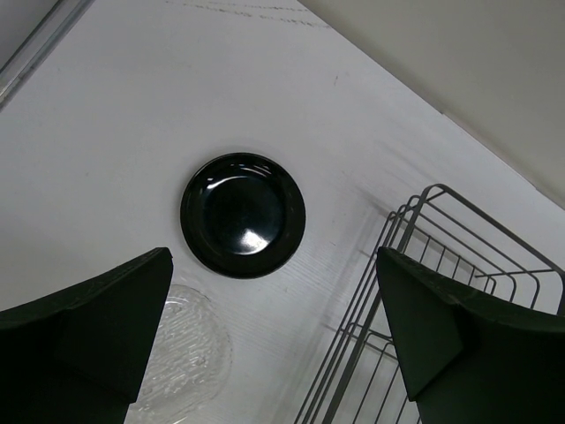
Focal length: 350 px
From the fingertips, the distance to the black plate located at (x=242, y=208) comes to 0.274m.
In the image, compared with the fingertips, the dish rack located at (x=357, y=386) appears lower.
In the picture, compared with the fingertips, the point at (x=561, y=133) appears higher.
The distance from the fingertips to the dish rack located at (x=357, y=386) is 0.379m.
